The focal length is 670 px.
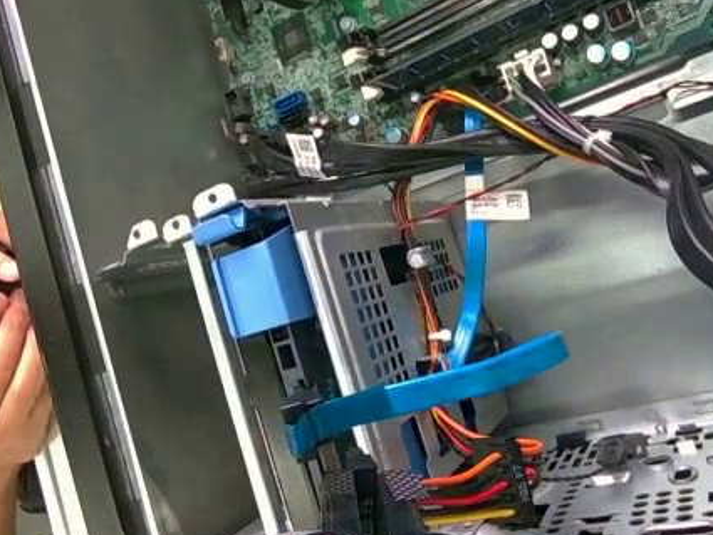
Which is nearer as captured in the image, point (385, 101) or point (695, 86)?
point (695, 86)

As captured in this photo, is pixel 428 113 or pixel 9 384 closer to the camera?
pixel 428 113

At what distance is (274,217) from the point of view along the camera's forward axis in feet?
0.726

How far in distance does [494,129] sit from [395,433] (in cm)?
12.4

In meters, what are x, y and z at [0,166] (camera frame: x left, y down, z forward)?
(0.130, -0.037, 0.234)

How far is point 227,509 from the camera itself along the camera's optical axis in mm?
278

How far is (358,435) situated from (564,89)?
0.181 m

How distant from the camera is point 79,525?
504 mm

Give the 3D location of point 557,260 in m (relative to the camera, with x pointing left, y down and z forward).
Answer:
(-0.095, -0.003, 0.320)

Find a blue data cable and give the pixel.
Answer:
(465, 373)

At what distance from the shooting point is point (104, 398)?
227 millimetres

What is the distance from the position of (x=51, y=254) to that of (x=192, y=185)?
0.330 feet

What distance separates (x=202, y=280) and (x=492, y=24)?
0.160 m

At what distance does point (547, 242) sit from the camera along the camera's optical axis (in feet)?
1.055

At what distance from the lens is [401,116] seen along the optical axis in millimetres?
330

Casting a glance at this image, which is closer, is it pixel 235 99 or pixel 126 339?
pixel 126 339

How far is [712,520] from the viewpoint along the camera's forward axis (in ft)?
0.667

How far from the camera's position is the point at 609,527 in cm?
22.0

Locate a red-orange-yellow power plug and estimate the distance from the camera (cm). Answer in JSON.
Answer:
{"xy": [475, 470], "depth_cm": 18.8}
